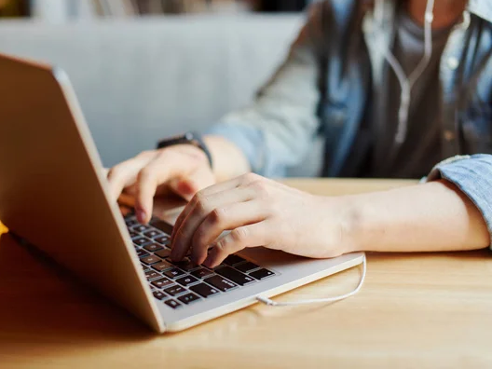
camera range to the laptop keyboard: 83.6 centimeters
